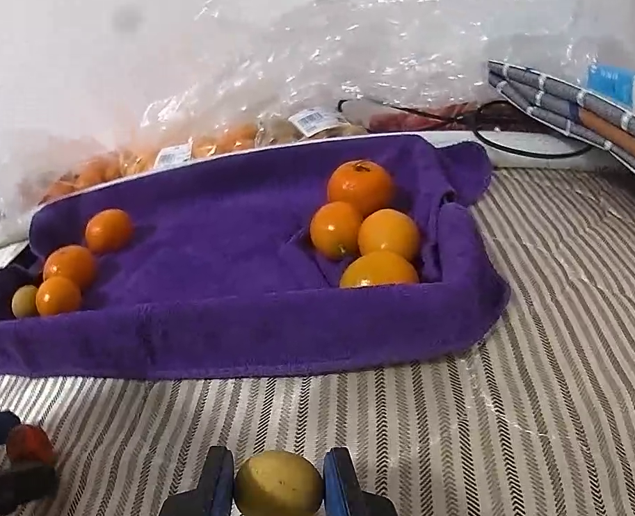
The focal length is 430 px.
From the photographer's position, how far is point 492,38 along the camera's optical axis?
0.395 metres

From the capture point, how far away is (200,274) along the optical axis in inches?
10.24

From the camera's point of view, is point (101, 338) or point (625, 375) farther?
point (101, 338)

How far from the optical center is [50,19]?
17.25 inches

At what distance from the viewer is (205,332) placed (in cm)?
17.8

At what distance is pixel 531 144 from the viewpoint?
325 mm

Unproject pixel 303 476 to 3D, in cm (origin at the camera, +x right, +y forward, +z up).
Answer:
(-0.3, 10.1, -5.6)

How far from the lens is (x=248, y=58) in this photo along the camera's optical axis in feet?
1.522

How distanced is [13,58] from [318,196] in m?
0.520

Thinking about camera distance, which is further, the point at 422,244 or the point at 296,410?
the point at 422,244

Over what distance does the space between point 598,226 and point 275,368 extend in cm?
24.1

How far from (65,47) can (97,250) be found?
0.366m

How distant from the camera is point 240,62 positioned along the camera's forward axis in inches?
18.33

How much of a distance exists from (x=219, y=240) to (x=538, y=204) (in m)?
0.232

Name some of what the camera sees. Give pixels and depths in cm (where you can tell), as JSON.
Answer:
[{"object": "black cable", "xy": [514, 134]}, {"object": "yellow fruit", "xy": [277, 489], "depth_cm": 9.7}]

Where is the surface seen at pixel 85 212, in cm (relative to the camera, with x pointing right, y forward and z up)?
(-22.2, 37.4, 5.4)

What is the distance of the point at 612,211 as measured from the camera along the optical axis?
0.896 ft
